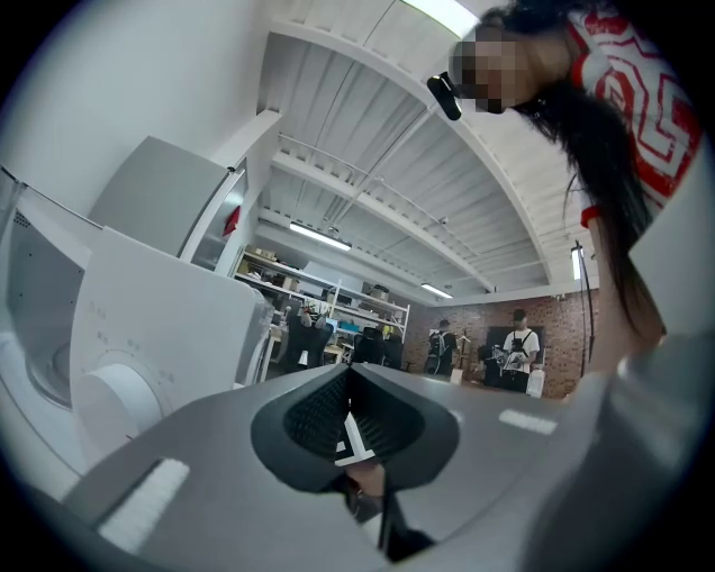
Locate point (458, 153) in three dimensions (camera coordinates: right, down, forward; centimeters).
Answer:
(105.2, -137.2, 133.3)

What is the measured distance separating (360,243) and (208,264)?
3083mm

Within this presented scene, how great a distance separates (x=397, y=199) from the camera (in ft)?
7.205

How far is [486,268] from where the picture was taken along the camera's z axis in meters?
3.213

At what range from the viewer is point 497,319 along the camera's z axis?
325.0 cm

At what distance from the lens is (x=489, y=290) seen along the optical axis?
3597mm

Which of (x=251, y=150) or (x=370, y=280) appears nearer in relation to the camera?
(x=251, y=150)

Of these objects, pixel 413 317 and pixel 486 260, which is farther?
pixel 413 317

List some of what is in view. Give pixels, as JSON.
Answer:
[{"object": "microwave", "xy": [156, 325]}]

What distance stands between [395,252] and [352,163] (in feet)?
6.958

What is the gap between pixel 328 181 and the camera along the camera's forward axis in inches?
77.74

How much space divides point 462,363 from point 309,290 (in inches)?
158.55

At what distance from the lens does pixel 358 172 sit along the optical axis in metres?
1.903

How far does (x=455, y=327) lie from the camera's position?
3.923 m

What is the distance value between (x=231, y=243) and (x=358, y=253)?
2.482m

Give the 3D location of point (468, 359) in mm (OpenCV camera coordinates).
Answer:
(2581, 1714, 3391)

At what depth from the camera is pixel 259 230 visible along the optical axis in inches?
125.14

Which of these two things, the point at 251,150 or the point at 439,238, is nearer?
the point at 251,150
